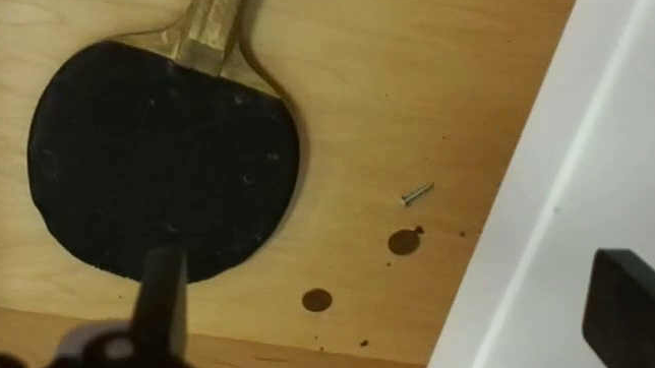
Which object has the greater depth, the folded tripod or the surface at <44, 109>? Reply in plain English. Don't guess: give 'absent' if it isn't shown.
absent
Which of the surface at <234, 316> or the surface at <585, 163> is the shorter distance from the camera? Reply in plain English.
Between the surface at <234, 316> and the surface at <585, 163>, the one closer to the camera is the surface at <585, 163>.
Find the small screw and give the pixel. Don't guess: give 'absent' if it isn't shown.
<418, 193>
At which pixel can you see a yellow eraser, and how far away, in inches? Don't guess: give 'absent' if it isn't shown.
absent
